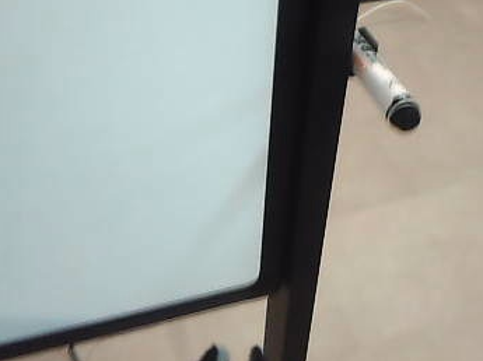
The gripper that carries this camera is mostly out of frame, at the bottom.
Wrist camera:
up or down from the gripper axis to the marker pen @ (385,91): down
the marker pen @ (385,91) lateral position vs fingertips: 4.8 cm to the right
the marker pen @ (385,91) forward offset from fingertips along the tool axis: 20.1 cm
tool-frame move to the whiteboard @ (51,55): 10.2 cm to the left, 4.5 cm down and 18.8 cm forward
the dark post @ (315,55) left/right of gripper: right
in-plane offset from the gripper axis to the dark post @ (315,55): 1.5 cm to the right and 6.0 cm down
